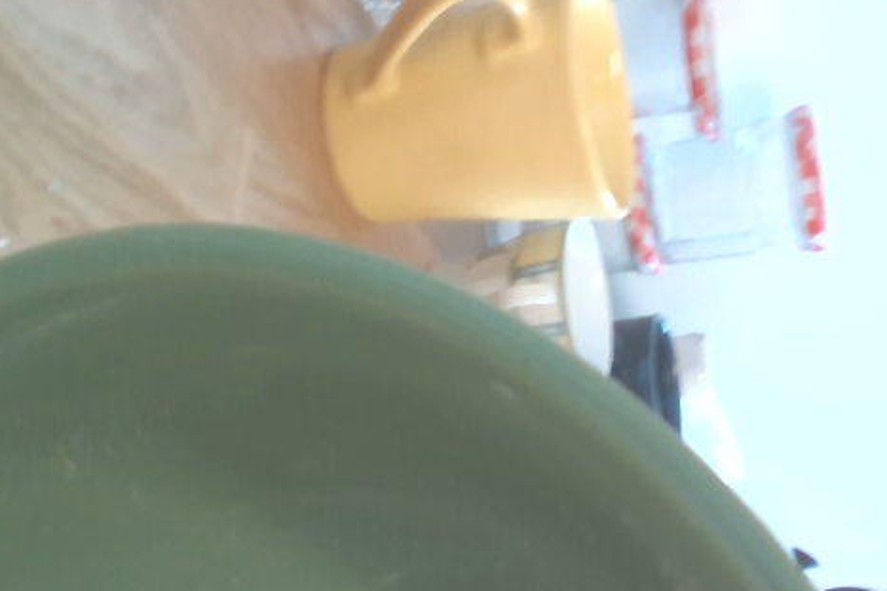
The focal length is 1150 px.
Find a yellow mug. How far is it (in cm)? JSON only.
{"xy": [487, 111], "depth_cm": 43.1}
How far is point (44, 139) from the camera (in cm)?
30.3
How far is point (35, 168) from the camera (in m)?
0.298
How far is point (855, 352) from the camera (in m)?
0.895
